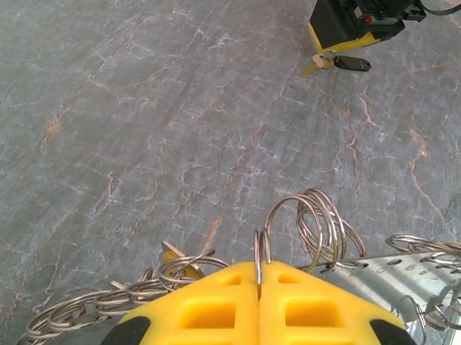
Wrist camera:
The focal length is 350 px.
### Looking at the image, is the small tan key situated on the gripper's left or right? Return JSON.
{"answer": "right"}

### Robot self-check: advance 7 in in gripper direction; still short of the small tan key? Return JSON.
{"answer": true}

